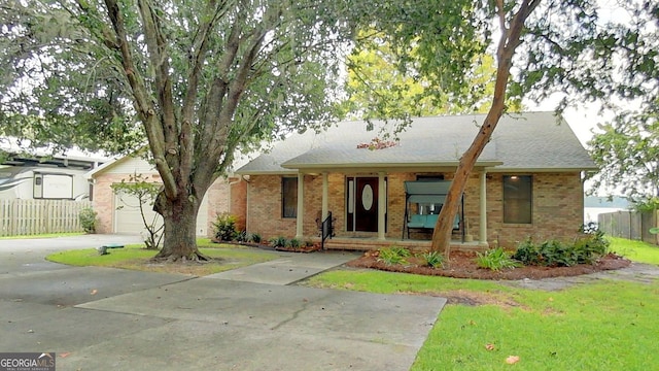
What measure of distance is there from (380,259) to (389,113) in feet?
12.6

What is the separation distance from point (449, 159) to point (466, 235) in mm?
2681

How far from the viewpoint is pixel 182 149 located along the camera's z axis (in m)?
10.4

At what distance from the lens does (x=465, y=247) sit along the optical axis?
41.5ft

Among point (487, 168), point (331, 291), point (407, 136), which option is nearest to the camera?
point (331, 291)

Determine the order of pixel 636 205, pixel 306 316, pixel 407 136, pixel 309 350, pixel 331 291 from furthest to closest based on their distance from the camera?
pixel 636 205 → pixel 407 136 → pixel 331 291 → pixel 306 316 → pixel 309 350

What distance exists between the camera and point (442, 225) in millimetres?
10406

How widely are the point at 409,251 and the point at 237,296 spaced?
6283 mm

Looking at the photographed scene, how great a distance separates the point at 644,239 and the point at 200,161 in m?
18.4

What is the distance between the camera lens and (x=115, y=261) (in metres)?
10.5

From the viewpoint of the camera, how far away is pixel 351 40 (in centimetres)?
903

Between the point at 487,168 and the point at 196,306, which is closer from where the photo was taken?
the point at 196,306

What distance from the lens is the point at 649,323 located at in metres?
5.55

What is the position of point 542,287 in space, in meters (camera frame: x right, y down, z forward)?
(3.86, 1.84, 8.16)

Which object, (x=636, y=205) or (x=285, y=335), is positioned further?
(x=636, y=205)

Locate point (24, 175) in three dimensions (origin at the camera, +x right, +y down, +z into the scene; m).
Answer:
(-14.32, -0.46, 21.09)

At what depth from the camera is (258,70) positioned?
34.7ft

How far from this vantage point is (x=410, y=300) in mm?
6762

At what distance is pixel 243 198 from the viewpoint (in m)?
17.4

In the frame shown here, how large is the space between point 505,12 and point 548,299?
19.3 ft

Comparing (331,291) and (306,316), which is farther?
(331,291)

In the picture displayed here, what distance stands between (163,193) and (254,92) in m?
3.56

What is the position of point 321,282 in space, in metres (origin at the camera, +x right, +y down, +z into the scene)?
(-0.14, 1.77, 8.16)
